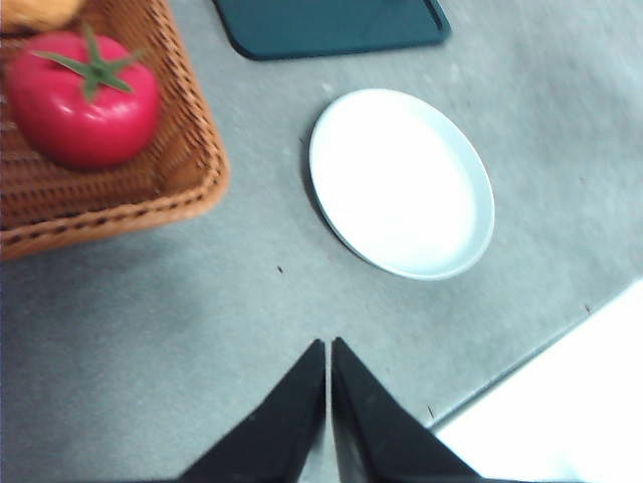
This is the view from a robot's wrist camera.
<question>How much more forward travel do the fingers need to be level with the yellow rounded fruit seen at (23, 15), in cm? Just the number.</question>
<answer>21.6</answer>
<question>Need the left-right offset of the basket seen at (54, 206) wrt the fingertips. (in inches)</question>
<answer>left 6.9</answer>
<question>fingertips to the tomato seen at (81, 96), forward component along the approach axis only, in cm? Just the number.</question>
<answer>15.6</answer>
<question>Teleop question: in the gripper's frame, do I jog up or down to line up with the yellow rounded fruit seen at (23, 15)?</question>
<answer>up</answer>
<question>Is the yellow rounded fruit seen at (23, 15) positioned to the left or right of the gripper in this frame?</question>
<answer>left</answer>
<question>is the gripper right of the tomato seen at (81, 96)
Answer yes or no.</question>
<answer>yes</answer>
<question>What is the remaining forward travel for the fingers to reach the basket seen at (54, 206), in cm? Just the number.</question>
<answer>17.6</answer>
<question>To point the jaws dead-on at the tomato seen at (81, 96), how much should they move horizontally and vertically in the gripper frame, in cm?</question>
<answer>left 13.5; up 5.8</answer>
